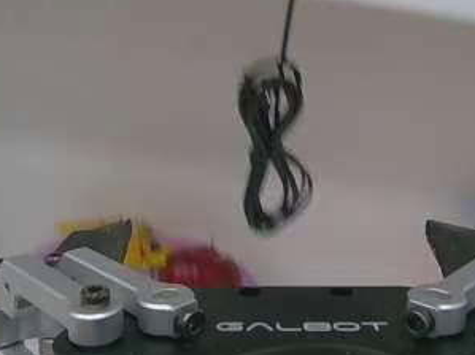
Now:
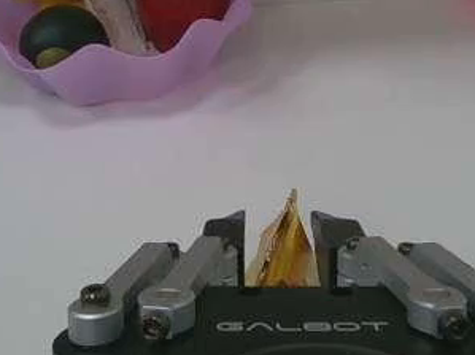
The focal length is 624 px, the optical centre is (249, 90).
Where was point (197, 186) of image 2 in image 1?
out of view
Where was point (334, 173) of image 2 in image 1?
out of view
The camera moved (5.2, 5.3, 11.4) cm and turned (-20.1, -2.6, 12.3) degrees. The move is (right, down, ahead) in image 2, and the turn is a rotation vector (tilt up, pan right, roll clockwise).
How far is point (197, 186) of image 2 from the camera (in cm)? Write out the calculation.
Same point in image 1: out of view, so can't triangulate
Estimated depth ≈ 35.6 cm
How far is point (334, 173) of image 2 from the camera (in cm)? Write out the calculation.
Same point in image 1: out of view, so can't triangulate
Estimated depth ≈ 36.0 cm
